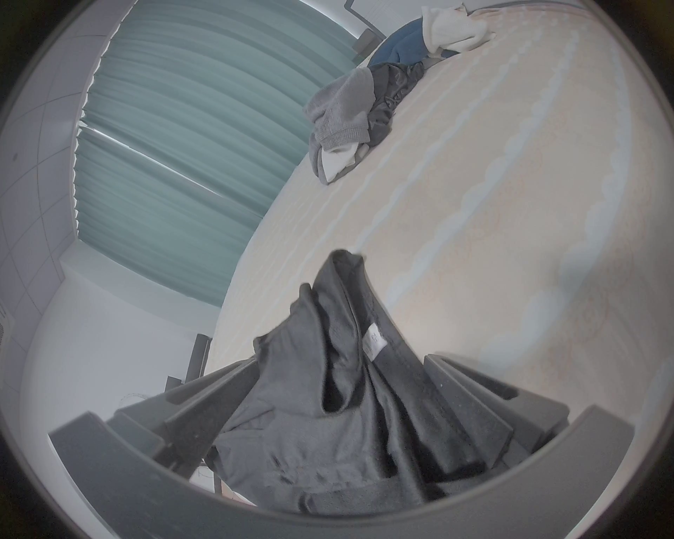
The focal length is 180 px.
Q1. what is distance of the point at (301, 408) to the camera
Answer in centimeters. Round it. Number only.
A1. 12

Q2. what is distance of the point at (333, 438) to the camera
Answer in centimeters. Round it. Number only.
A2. 9

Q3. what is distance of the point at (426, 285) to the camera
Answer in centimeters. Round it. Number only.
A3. 11

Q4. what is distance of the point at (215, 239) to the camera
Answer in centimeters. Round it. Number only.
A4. 168

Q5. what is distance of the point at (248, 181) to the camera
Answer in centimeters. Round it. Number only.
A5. 138

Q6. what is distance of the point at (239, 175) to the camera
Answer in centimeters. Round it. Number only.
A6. 133

